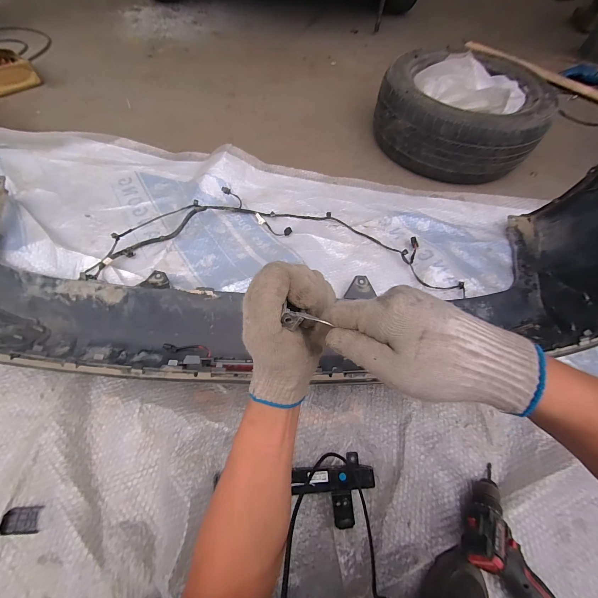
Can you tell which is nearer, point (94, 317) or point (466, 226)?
point (94, 317)

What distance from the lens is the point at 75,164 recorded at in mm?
996

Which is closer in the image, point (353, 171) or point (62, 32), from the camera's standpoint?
point (353, 171)

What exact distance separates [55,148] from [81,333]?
0.815m

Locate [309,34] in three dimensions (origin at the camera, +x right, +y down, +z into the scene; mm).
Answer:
(65, -1595, 1661)

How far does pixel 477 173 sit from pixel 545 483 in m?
0.954

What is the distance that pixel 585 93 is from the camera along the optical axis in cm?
139.2

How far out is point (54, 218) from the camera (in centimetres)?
86.1

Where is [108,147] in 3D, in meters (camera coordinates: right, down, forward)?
(-0.712, -0.566, 1.033)

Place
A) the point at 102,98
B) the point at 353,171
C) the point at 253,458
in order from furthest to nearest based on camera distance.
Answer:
the point at 102,98 > the point at 353,171 > the point at 253,458

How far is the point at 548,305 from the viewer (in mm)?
733

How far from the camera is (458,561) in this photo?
46.9 centimetres

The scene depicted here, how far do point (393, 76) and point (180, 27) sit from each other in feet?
4.963

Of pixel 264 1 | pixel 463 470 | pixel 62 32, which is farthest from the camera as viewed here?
pixel 264 1

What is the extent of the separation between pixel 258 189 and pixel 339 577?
1.006 meters

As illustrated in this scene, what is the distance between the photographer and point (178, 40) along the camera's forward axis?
5.179 ft

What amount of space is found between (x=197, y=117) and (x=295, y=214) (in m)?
0.710

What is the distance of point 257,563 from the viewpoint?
0.789 ft

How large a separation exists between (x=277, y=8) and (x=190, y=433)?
2.556 meters

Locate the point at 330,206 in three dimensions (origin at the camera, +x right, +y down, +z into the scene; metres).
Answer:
(0.109, -0.317, 0.948)

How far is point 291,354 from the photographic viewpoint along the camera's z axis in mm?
232

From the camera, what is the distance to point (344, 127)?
3.882ft
